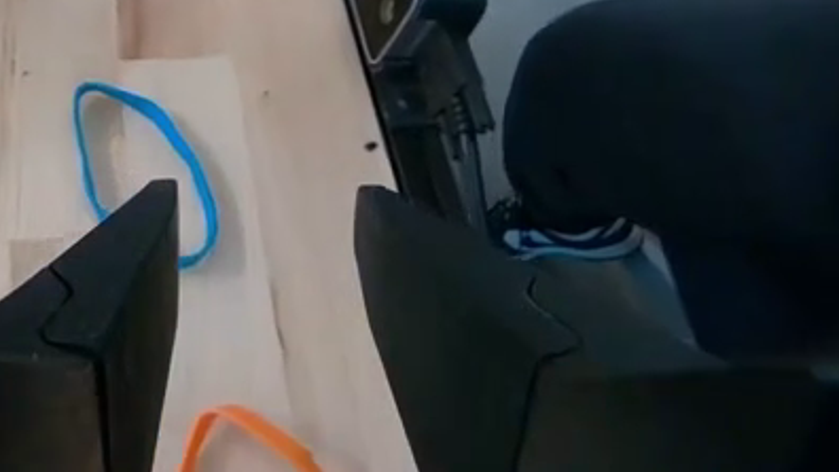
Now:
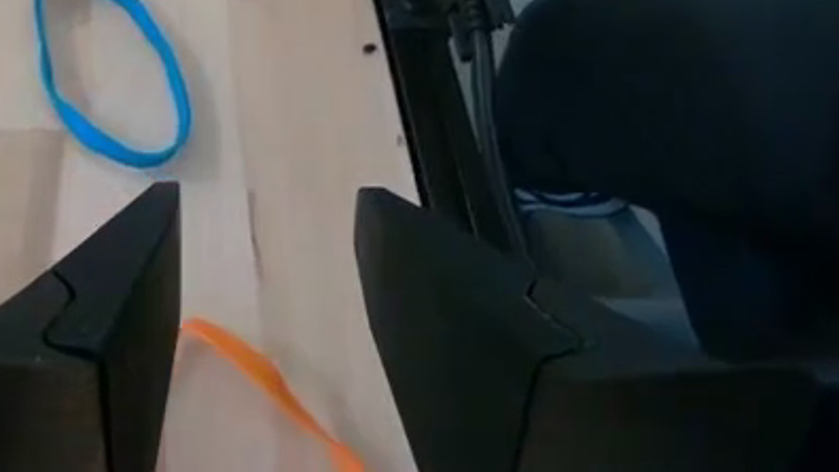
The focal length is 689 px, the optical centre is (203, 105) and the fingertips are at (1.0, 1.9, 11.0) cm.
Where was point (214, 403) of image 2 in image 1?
out of view
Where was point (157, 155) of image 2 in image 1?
[192, 256]
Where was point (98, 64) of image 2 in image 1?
[132, 172]
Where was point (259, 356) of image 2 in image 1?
[288, 436]
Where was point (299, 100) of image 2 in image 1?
[312, 197]
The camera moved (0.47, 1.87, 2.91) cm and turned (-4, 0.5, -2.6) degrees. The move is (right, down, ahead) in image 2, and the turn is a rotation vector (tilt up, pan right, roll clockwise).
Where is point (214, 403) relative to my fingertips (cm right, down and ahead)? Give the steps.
In image 1: out of view, so can't triangulate
Depth ≈ 17.0 cm
Right of the camera = (x - centre x) * depth / focal length = (214 - 203) * 17.0 / 689 = 0.3 cm
Down from the camera = (y - centre y) * depth / focal length = (403 - 105) * 17.0 / 689 = 7.4 cm
From the fingertips = (right, down, depth) - fingertips = (0.3, 7.4, 17.0) - (1.0, 1.9, 11.0) = (-0.7, 5.5, 6.0) cm
Is that point where the fingertips would close? no
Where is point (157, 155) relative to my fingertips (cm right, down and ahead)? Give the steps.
In image 1: (192, 256)
Lens distortion: small
With the camera's turn undone = (192, 256) rotated by (4, -0.5, 2.6) degrees = (180, 206)
Parallax in y = 206 - 155 = 51 px
Pixels from centre = 206 - 105 = 101 px
Depth = (focal length * move down - pixels from centre * move ahead) / parallax = (689 * 1.87 - 101 * 2.91) / 51 = (1288.43 - 293.91) / 51 = 994.52 / 51 = 19.5 cm
Right of the camera = (x - centre x) * depth / focal length = (157 - 203) * 19.5 / 689 = -1.3 cm
Down from the camera = (y - centre y) * depth / focal length = (155 - 105) * 19.5 / 689 = 1.4 cm
From the fingertips = (right, down, depth) - fingertips = (-1.3, 1.4, 19.5) - (1.0, 1.9, 11.0) = (-2.3, -0.5, 8.5) cm
Is that point where the fingertips would close? no
